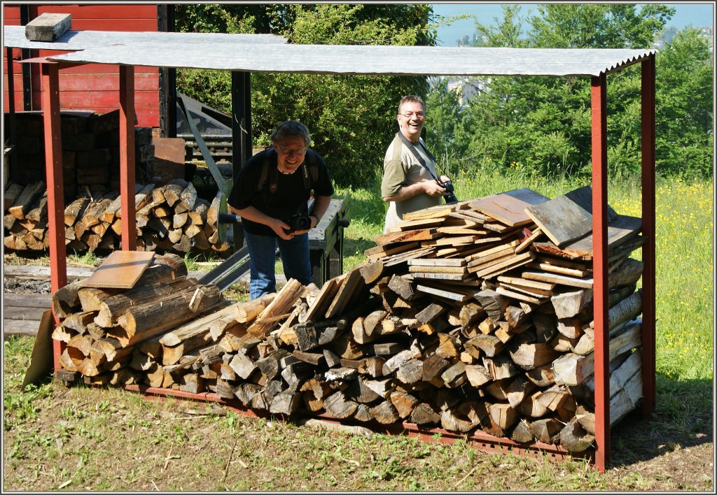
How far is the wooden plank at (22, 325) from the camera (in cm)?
707.8
